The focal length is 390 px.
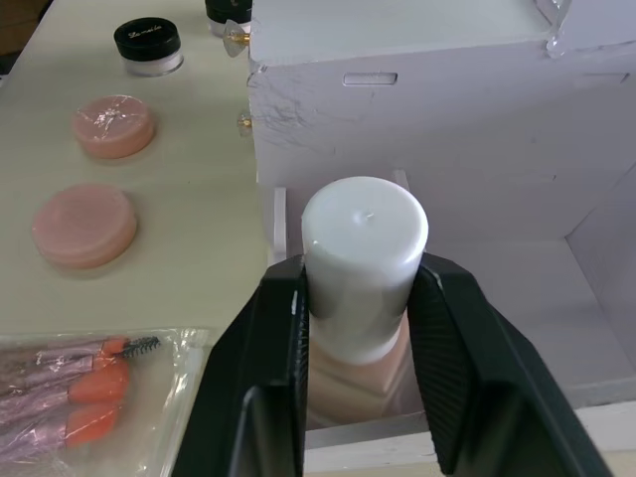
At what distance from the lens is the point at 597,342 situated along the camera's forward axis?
0.19m

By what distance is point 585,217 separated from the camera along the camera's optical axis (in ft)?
0.69

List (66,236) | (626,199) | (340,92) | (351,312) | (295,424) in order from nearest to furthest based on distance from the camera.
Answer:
1. (295,424)
2. (351,312)
3. (340,92)
4. (626,199)
5. (66,236)

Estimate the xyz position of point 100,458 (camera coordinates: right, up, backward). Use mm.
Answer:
(-93, -96, -164)

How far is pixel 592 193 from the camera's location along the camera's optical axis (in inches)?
7.76

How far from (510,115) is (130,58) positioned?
30.5cm

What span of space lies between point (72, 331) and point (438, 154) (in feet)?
0.66

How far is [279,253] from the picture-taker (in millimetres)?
156

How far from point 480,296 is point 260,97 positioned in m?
0.11

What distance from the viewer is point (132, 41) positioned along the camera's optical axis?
322 millimetres

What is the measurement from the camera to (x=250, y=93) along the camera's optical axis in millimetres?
141

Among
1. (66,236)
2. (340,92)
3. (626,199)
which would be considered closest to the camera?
(340,92)

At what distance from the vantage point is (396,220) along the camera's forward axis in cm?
8.1

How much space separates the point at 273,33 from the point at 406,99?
0.189 ft

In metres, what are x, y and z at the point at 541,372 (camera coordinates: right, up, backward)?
(0.035, -0.022, -0.060)

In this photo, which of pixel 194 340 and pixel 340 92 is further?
pixel 194 340

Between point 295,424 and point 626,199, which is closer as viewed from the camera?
point 295,424

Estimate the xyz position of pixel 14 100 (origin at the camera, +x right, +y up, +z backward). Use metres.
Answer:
(-0.239, 0.105, -0.300)

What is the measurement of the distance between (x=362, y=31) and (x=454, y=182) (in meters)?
0.08

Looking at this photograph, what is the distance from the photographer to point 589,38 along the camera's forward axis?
13.6 centimetres

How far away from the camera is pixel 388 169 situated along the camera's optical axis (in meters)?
0.18

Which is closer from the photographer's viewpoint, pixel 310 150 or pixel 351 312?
pixel 351 312

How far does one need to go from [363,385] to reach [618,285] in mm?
166
